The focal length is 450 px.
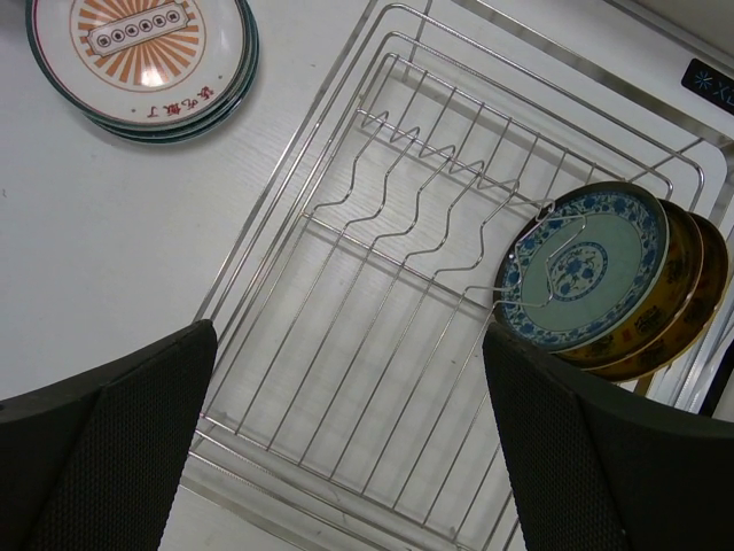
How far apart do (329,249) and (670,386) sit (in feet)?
1.23

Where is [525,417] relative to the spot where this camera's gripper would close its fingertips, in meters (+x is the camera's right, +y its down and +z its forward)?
(0.045, 0.017, -0.039)

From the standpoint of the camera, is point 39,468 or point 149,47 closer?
point 39,468

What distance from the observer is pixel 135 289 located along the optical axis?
1.326ft

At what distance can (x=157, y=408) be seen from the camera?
108mm

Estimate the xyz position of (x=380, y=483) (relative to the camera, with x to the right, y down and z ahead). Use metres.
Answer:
(0.012, 0.183, 0.406)

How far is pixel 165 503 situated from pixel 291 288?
0.999 feet

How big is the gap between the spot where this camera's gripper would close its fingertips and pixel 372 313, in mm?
268

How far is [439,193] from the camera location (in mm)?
428

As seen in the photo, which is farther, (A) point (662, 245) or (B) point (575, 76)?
(B) point (575, 76)

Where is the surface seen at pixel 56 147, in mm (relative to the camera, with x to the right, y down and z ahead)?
(-285, -123, 407)

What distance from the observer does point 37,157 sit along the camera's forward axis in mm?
405

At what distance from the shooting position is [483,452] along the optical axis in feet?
1.36

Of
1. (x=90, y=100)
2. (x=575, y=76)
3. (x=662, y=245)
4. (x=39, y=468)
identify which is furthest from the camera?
(x=575, y=76)

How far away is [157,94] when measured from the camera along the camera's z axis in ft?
1.33

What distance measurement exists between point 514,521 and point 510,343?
367 millimetres

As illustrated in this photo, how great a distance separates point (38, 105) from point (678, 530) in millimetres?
527

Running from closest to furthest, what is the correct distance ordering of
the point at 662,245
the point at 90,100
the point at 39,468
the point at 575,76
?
the point at 39,468 → the point at 662,245 → the point at 90,100 → the point at 575,76

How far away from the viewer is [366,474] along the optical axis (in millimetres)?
406

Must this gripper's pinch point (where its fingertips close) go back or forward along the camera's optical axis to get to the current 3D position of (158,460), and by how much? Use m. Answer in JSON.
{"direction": "back", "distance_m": 0.040}

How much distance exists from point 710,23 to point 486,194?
29.5 cm

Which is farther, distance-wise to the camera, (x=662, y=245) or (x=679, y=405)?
(x=679, y=405)

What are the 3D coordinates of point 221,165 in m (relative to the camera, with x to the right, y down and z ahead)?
(-0.135, -0.108, 0.416)

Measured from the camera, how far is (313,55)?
0.43 metres

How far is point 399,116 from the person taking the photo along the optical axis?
431 mm

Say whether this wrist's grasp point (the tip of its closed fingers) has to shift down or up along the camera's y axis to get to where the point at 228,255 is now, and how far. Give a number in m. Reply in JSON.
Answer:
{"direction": "up", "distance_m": 0.041}

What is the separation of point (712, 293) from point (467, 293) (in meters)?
0.19
